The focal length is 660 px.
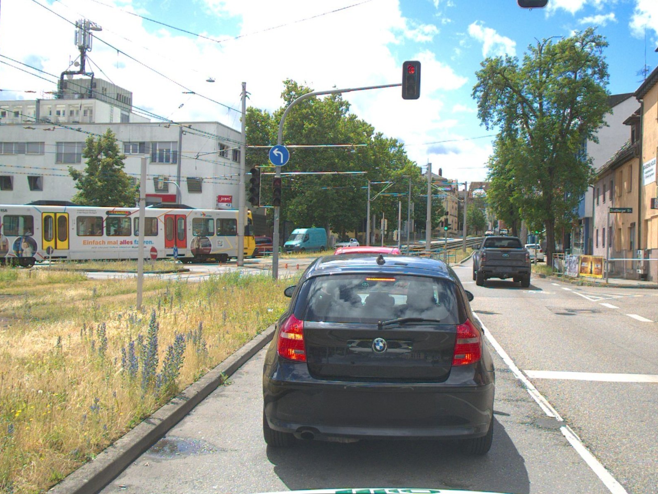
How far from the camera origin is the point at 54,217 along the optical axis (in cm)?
4140

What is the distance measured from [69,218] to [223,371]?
123 ft

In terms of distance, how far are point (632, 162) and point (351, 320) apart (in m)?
32.7

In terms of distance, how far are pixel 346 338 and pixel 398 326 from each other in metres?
0.39

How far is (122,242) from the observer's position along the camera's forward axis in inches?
1624

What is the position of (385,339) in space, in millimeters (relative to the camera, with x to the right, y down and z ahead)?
(373, 581, 4364)

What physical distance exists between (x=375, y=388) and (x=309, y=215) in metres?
74.9

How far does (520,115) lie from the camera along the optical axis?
40.1 m

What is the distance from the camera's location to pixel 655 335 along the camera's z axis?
11577 millimetres

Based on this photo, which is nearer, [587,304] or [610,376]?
[610,376]

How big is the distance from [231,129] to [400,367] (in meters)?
70.1

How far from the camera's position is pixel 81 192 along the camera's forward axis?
238ft

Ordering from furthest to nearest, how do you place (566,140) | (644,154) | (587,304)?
(566,140) → (644,154) → (587,304)

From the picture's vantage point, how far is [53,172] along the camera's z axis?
73589 millimetres

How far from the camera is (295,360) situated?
4.52 m

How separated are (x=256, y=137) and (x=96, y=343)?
6809 cm

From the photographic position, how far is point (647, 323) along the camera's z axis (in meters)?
13.4

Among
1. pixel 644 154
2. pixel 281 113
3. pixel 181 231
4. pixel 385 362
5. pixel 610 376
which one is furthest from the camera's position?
pixel 281 113

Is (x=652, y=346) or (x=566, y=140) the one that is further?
(x=566, y=140)

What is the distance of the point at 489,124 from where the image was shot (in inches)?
1504

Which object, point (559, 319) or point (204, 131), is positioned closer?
point (559, 319)

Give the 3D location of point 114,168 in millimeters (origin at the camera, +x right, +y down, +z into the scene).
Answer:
(-20321, -7082, 63731)

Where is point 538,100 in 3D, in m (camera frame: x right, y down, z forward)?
(11.76, -7.84, 36.91)
